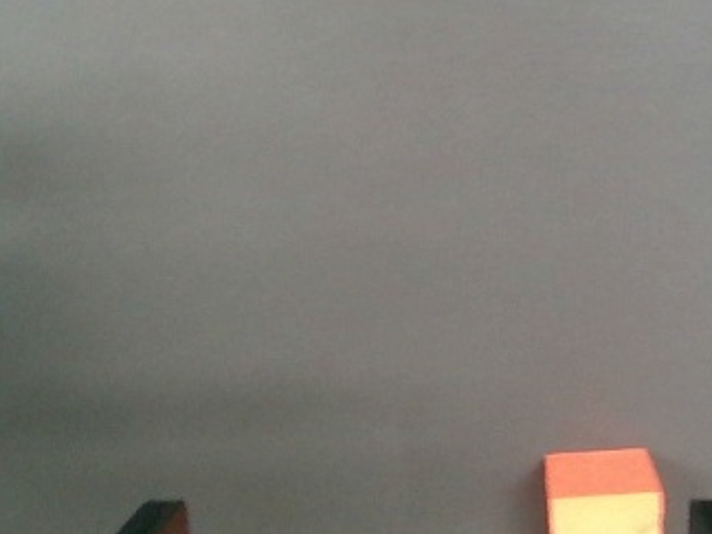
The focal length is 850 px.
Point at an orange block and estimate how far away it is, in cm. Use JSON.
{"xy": [601, 491], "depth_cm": 47.6}
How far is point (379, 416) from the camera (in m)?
0.523
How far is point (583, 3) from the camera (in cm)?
48.5
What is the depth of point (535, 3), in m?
0.486
